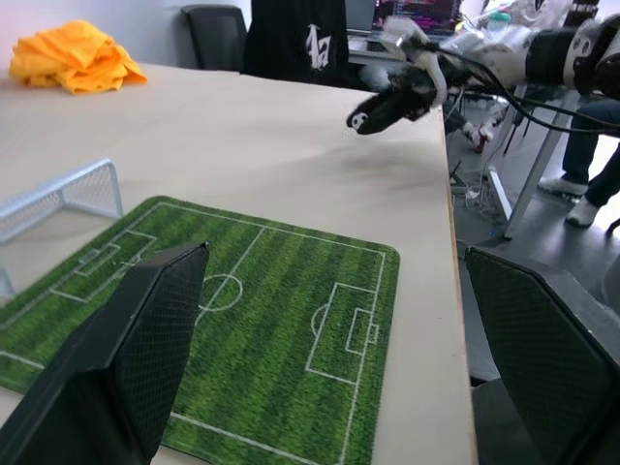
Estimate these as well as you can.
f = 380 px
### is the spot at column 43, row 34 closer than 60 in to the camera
Yes.

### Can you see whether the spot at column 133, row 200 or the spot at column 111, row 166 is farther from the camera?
The spot at column 133, row 200.

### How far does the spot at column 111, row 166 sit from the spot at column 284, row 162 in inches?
7.8 in.

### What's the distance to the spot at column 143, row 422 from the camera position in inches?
2.6 in.

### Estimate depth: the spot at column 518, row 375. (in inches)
3.0 in.

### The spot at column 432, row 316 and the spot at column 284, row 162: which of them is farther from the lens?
The spot at column 284, row 162.

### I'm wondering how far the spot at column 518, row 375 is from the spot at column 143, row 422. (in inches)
2.9 in.

